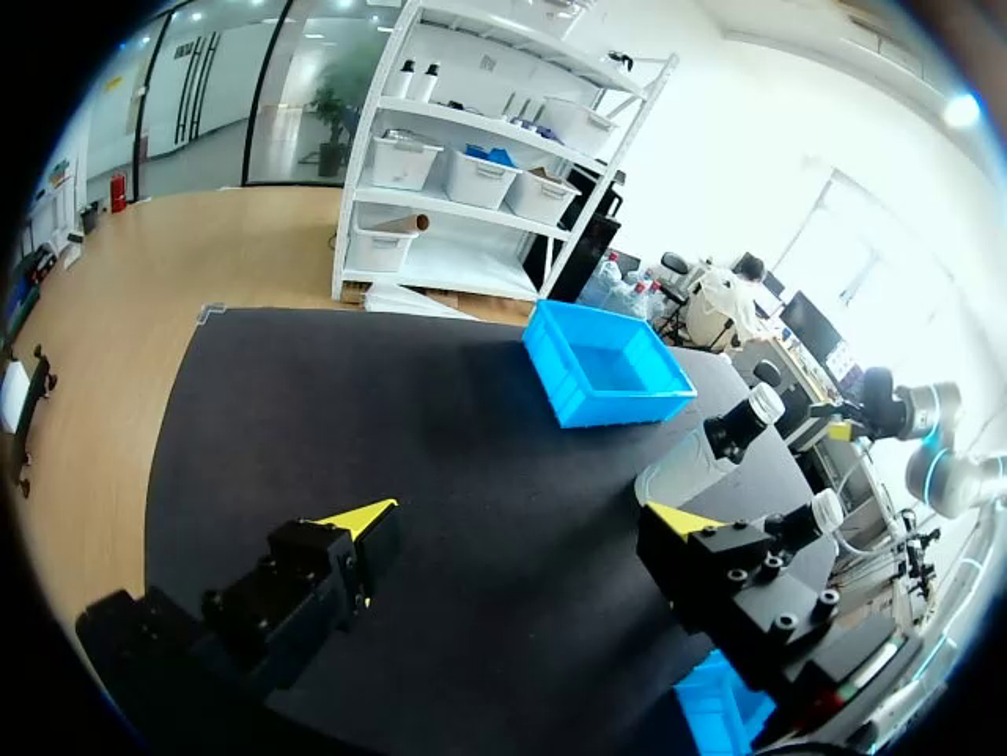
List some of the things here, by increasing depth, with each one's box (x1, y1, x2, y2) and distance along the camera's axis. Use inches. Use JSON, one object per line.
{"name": "clear bottle", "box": [634, 383, 784, 509], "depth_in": 11.3}
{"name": "blue plastic bin", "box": [522, 301, 695, 428], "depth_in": 20.1}
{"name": "white metal shelf", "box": [378, 96, 606, 173], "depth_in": 39.9}
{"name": "white storage bin", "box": [373, 137, 444, 191], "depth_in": 41.8}
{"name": "white storage bin", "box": [538, 98, 618, 158], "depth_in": 44.1}
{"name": "white storage bin", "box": [445, 150, 521, 209], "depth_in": 46.8}
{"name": "white metal shelf", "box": [354, 169, 570, 241], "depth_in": 46.9}
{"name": "white storage bin", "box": [346, 220, 419, 272], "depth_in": 51.4}
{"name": "white storage bin", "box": [507, 172, 581, 225], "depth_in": 52.8}
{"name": "white metal shelf", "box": [343, 236, 538, 301], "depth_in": 63.1}
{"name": "plastic water bottle", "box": [576, 252, 622, 307], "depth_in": 76.6}
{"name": "office chair", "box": [658, 252, 691, 346], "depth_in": 81.4}

